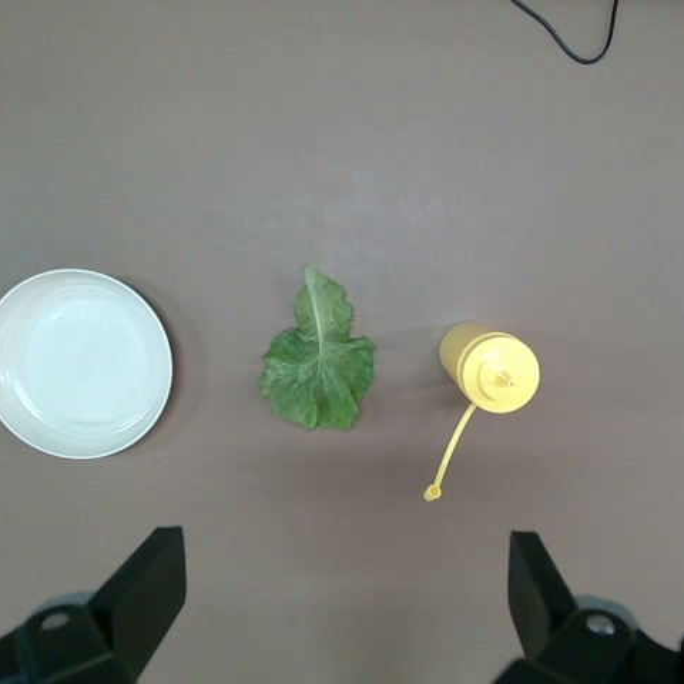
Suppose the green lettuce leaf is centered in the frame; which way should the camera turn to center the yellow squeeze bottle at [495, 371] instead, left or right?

Right

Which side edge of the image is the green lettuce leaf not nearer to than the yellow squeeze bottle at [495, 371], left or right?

Right

